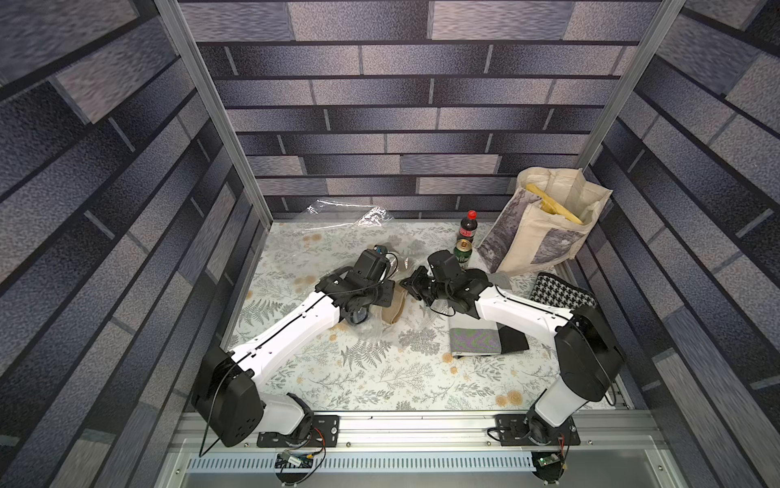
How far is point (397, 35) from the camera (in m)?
0.774
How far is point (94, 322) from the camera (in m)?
0.544
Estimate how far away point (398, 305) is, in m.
0.835
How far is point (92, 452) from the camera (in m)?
0.543
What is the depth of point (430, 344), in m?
0.904
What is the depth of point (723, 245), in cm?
60.3
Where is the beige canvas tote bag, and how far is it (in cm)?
(553, 210), 92.0 cm
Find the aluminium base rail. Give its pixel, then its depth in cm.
(622, 452), 76.3 cm
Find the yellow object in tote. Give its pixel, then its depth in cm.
(546, 203), 93.3 cm
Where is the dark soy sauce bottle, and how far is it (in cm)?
(468, 229), 107.7 cm
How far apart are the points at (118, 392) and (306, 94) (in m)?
0.854
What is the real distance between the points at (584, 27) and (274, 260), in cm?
118.1
